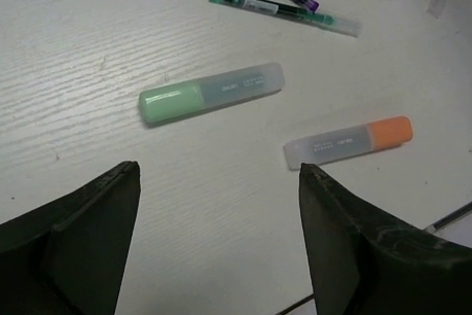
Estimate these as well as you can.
(1) How much more must the gripper move forward for its fingers to be level with the green marker at 323,20?
Solution: about 217 mm
(2) How far is the green marker at 323,20 displaced sideways from the gripper fingers?
Solution: right: 85 mm
